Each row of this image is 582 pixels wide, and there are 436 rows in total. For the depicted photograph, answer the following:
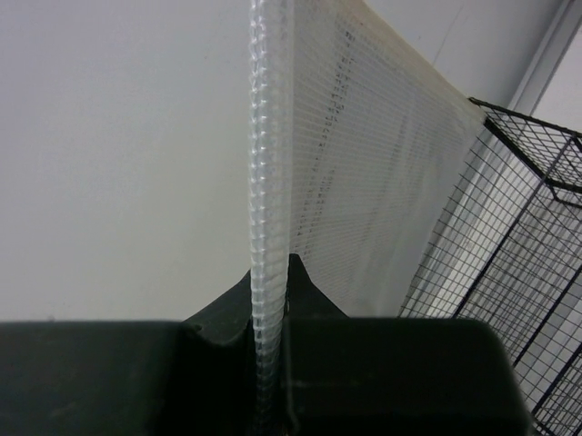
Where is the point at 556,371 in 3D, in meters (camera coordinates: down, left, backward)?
(0.167, -0.286, -0.374)

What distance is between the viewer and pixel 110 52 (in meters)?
0.348

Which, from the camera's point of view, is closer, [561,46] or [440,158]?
[440,158]

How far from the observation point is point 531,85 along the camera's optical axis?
539 mm

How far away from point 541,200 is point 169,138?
44.7 centimetres

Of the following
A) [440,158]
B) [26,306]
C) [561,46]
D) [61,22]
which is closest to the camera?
[440,158]

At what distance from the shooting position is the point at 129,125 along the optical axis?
1.215 ft

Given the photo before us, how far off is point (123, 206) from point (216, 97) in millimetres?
161

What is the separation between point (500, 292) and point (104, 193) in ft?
1.595

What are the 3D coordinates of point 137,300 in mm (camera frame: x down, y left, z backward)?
(98, 186, -418)

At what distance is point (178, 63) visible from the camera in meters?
0.374

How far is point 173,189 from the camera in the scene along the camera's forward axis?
1.325 ft

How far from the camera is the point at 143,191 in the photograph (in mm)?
392

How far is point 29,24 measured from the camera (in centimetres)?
32.2

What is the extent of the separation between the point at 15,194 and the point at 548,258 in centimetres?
59.3

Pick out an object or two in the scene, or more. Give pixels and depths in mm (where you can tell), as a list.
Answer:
- rack [523, 263]: 433 mm
- sheet [364, 153]

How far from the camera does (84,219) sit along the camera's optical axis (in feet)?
1.233
